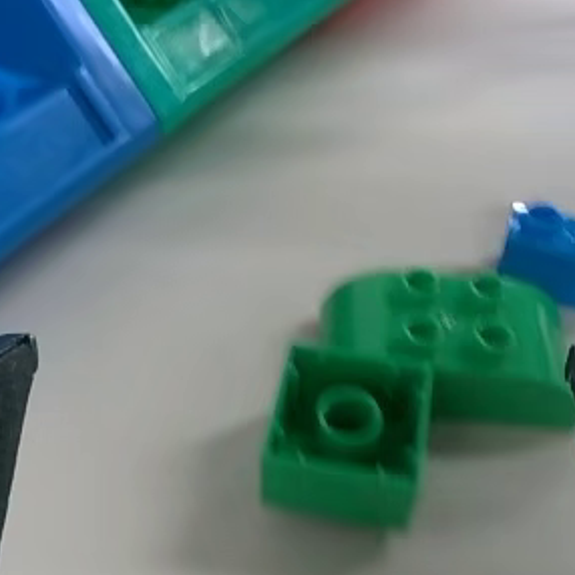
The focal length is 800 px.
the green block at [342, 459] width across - 32 millimeters
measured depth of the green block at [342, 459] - 164 millimeters
